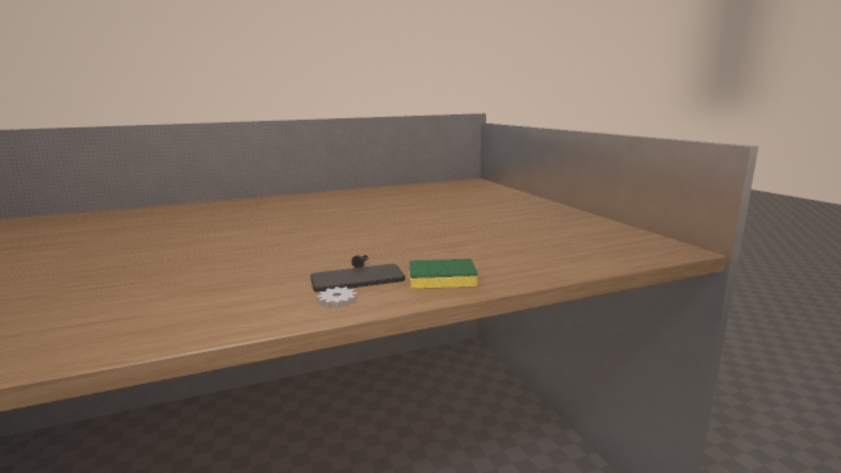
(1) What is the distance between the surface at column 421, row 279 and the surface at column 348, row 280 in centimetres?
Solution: 11.9
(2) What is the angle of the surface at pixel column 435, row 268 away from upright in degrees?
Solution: 88
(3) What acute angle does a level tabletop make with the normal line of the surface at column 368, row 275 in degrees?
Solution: 89
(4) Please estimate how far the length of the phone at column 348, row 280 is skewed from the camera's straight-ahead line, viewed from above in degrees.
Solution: 73
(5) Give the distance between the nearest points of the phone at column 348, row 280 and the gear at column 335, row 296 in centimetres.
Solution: 1.0
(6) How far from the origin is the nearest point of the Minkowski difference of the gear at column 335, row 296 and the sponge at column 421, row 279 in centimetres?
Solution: 8.7
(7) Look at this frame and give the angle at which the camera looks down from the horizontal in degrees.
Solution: 16
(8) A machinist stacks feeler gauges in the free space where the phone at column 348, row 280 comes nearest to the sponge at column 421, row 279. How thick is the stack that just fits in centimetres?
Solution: 0.7
